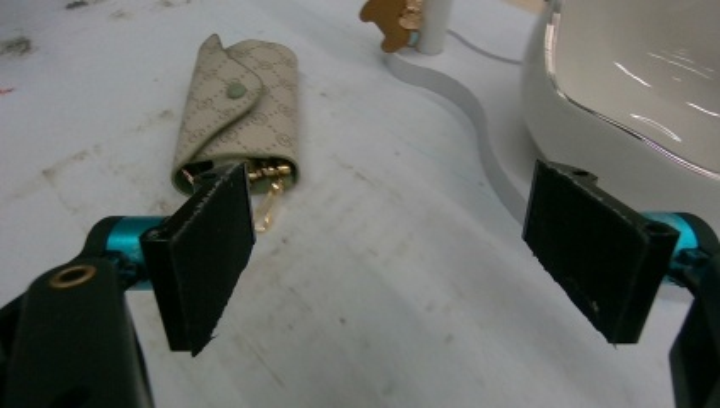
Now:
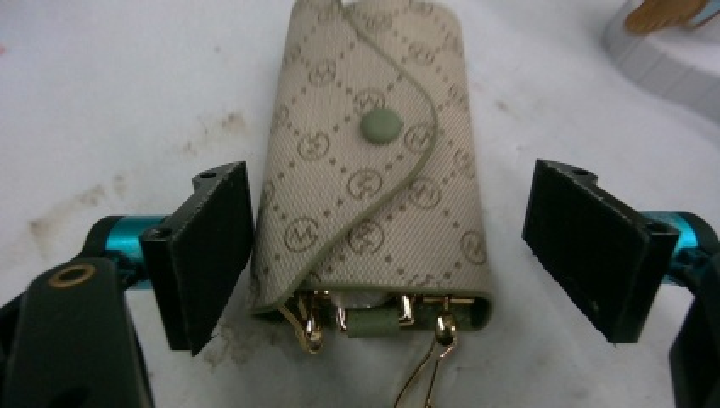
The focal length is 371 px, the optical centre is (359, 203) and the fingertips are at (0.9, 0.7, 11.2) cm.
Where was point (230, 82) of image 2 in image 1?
[164, 95]
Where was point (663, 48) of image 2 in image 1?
[402, 58]
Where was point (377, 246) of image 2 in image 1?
[233, 139]
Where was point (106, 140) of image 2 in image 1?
[87, 129]
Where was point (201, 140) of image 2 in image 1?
[147, 124]
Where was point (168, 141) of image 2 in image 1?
[127, 126]
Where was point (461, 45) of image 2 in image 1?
[293, 63]
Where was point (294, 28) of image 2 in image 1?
[198, 60]
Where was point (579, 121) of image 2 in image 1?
[366, 98]
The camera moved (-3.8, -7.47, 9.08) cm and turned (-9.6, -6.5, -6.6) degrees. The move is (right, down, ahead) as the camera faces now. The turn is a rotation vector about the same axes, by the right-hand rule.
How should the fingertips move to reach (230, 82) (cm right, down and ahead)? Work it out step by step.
Same point in image 1: (164, 95)
Lens distortion: small
With the camera's turn undone = (164, 95) rotated by (9.6, 6.5, 6.6) degrees = (221, 11)
Disparity in y = 11 - 82 = -71 px
Pixels from centre = 11 - 203 = -192 px
Depth = (focal length * move down - pixels from centre * move ahead) / disparity = (371 * (-7.47) - (-192) * 9.08) / (-71) = (-2771.37 - (-1743.36)) / (-71) = -1028.01 / (-71) = 14.5 cm
Right of the camera = (x - centre x) * depth / focal length = (230 - 359) * 14.5 / 371 = -5.0 cm
Down from the camera = (y - centre y) * depth / focal length = (82 - 203) * 14.5 / 371 = -4.7 cm
Offset = (right, down, depth) - fingertips = (-5.0, -4.7, 14.5) - (0.9, 0.7, 11.2) = (-5.9, -5.4, 3.3) cm
Is that point where the fingertips would close? no
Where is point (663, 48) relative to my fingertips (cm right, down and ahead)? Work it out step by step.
Same point in image 1: (402, 58)
Lens distortion: small
With the camera's turn undone = (402, 58) rotated by (9.6, 6.5, 6.6) degrees = (473, -15)
Disparity in x = 473 - 663 = -190 px
Pixels from centre = 473 - 359 = 114 px
Depth = (focal length * move right - pixels from centre * move ahead) / disparity = (371 * (-3.8) - 114 * 9.08) / (-190) = (-1409.8 - 1035.12) / (-190) = -2444.92 / (-190) = 12.9 cm
Right of the camera ~ 10.7 cm
Down from the camera ~ -5.5 cm
Offset = (right, down, depth) - fingertips = (10.7, -5.5, 12.9) - (0.9, 0.7, 11.2) = (9.8, -6.2, 1.7) cm
Is that point where the fingertips would close? no
